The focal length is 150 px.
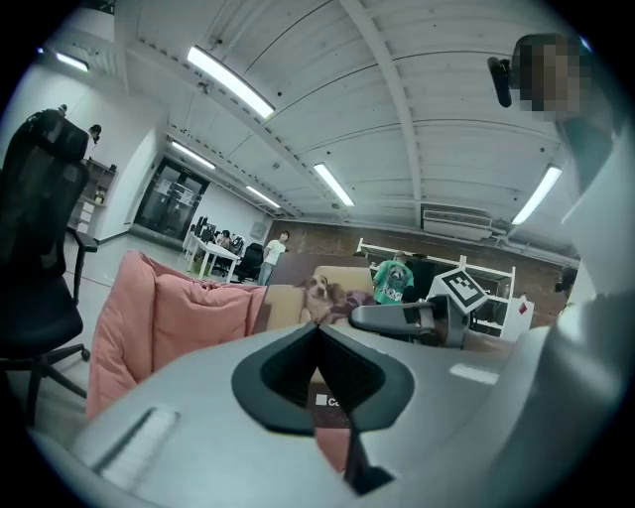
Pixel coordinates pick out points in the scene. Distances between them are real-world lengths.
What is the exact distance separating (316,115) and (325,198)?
1998mm

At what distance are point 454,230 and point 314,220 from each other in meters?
3.935

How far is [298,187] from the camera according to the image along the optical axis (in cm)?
382.0

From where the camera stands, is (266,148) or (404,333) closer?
(404,333)

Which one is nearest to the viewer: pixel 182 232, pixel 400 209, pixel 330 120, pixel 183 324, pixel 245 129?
pixel 183 324

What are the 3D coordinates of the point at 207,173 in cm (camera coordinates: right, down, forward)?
(-352.3, -256.6, 393.7)

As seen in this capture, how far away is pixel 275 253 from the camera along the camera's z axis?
8.934 feet

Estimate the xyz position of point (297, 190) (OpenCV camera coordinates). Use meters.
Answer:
(-0.537, -1.726, 4.065)

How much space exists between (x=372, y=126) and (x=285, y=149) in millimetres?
1596

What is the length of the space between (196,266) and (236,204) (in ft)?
9.176

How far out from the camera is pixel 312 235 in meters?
4.962

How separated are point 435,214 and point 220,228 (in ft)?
19.397

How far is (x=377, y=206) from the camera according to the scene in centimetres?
344.2

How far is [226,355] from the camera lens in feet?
0.197

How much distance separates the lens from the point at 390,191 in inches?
107.71

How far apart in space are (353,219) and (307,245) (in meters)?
1.706

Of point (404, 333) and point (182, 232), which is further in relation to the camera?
point (182, 232)

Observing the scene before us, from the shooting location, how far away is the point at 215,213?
14.376 feet

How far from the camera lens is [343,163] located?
2.425 meters

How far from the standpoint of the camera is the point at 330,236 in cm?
454.0

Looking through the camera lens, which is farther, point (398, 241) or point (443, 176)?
point (398, 241)

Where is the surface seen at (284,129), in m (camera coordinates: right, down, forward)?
(-0.511, -1.969, 1.994)

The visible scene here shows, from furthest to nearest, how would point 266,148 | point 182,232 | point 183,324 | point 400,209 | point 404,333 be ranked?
point 182,232
point 400,209
point 266,148
point 183,324
point 404,333
